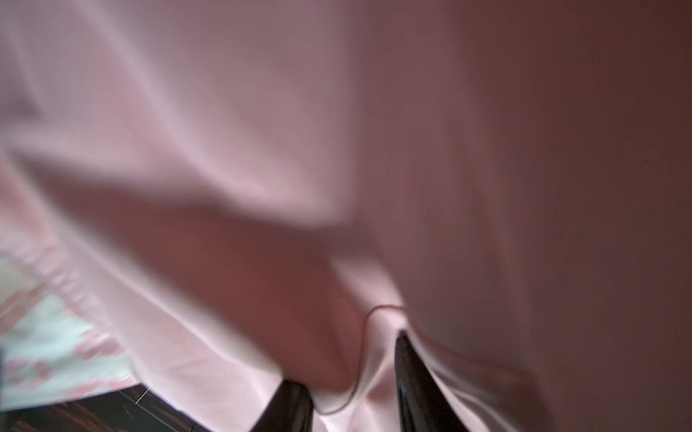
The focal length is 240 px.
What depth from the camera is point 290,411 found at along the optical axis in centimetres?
6.9

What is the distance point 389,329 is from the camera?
100mm

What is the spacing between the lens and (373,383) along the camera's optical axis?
10.3cm

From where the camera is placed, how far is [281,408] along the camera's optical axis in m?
0.066

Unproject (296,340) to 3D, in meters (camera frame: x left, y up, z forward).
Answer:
(0.024, -0.050, 0.102)

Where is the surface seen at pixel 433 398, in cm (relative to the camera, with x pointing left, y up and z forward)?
(-2.1, -4.5, 6.3)

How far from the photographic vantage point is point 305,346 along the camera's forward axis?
0.100 meters

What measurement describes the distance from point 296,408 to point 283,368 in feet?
0.074

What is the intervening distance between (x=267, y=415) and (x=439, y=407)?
1.76 inches

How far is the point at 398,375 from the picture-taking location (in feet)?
0.243

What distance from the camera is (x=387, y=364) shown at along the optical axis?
0.100 meters

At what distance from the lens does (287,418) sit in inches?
2.63

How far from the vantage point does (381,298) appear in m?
0.100

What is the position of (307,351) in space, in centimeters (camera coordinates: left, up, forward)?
(1.8, -5.3, 9.9)
